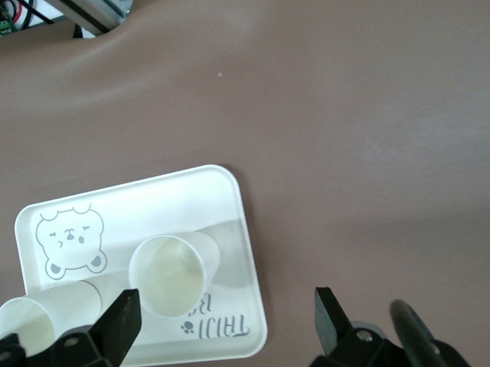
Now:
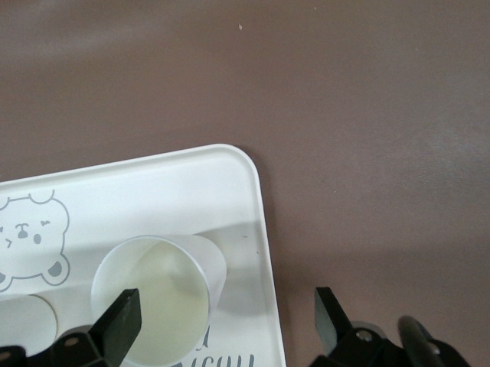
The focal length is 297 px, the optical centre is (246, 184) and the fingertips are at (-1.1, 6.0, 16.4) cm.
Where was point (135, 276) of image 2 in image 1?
[156, 262]
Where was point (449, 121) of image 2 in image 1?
[375, 138]
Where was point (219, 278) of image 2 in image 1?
[214, 260]
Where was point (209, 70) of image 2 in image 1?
[199, 108]
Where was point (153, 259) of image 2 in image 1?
[167, 250]
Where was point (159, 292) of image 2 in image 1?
[172, 273]
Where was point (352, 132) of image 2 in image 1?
[306, 150]
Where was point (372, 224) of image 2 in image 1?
[323, 216]
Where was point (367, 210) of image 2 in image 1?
[319, 206]
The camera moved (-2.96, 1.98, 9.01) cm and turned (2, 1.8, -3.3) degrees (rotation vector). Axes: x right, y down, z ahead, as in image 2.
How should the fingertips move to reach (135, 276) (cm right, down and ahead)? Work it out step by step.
In image 1: (156, 262)
Lens distortion: small
With the camera's turn undone = (156, 262) rotated by (-2, -1.8, 3.3) degrees = (140, 268)
Shift in y = 268 - 276 = -8 px, too small to triangulate
Depth ~ 21.3 cm
Right of the camera = (x - centre x) * depth / focal length = (135 - 246) * 21.3 / 297 = -8.0 cm
Down from the camera = (y - centre y) * depth / focal length = (276 - 184) * 21.3 / 297 = 6.6 cm
Offset = (right, down, depth) - fingertips = (-8.0, 6.6, 21.3) - (-1.1, 6.0, 16.4) = (-6.9, 0.6, 4.9) cm
Would closing now pinch that exact spot? no
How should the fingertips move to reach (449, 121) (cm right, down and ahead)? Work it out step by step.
In image 1: (375, 138)
Lens distortion: small
With the camera's turn undone = (375, 138) rotated by (-2, -1.8, 3.3) degrees = (366, 156)
Shift in x = 366 - 449 = -83 px
Pixels from centre = 366 - 246 = 120 px
Depth = (focal length * move right - pixels from centre * move ahead) / shift = (297 * (-2.96) - 120 * 9.01) / (-83) = (-879.12 - 1081.2) / (-83) = -1960.32 / (-83) = 23.6 cm
Right of the camera ~ 16.3 cm
Down from the camera ~ -5.1 cm
Offset = (right, down, depth) - fingertips = (16.3, -5.1, 23.6) - (-1.1, 6.0, 16.4) = (17.4, -11.1, 7.2) cm
Would closing now pinch that exact spot? no
